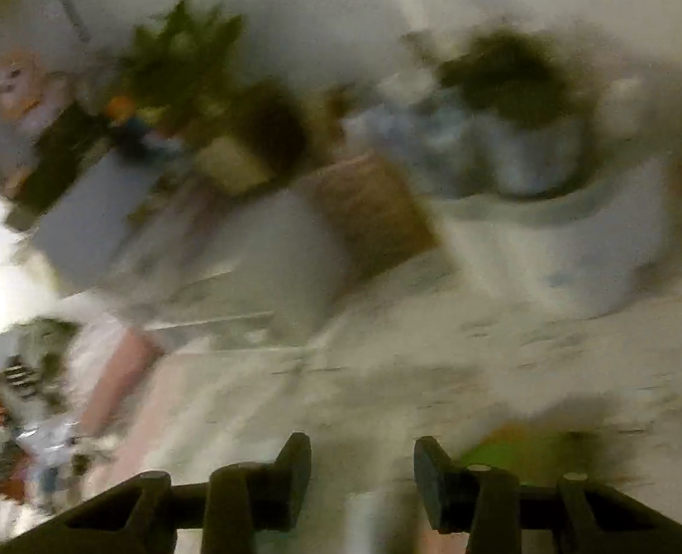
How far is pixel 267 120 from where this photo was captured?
13.59 inches

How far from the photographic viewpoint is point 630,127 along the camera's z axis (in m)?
0.17

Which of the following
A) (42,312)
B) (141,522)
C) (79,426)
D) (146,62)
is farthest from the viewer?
(42,312)

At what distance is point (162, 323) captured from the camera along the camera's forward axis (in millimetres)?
441

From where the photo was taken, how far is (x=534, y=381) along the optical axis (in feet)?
0.74

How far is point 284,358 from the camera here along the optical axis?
0.36 meters

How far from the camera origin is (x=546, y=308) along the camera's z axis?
241 millimetres

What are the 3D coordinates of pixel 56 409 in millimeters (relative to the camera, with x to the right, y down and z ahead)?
(-472, 198, 599)

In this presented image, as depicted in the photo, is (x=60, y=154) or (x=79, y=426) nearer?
(x=60, y=154)

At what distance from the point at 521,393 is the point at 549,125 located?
143 mm

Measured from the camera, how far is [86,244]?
33.6 cm

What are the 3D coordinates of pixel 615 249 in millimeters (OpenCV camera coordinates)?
(141, -19, 199)

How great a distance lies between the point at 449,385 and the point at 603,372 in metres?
0.09

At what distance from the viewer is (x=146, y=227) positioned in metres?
0.34

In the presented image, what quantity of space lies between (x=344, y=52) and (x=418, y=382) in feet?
0.82

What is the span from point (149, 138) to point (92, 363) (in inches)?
17.19

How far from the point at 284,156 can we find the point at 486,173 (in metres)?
0.19

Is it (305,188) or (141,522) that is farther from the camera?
(305,188)

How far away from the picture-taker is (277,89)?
35.5cm

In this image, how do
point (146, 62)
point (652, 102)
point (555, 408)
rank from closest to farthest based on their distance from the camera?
point (555, 408) < point (652, 102) < point (146, 62)

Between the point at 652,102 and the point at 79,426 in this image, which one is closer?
the point at 652,102

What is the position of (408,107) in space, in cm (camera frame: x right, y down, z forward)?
(3.5, -9.2, 22.7)

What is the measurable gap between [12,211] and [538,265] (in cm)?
41.0
